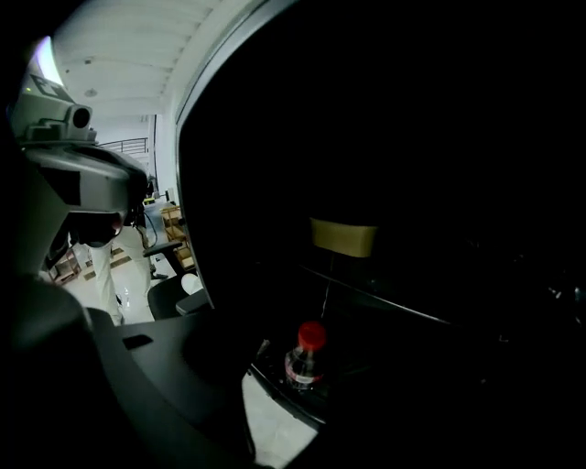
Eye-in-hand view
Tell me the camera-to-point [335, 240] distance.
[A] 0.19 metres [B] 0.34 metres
A
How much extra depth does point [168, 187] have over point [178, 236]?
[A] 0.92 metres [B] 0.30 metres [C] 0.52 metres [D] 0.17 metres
B
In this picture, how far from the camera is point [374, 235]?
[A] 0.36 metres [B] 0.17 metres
B
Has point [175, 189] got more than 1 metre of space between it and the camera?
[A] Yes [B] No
A
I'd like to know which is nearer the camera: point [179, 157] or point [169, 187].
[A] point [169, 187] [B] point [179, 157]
B
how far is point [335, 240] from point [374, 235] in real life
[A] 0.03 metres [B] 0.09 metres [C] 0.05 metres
C
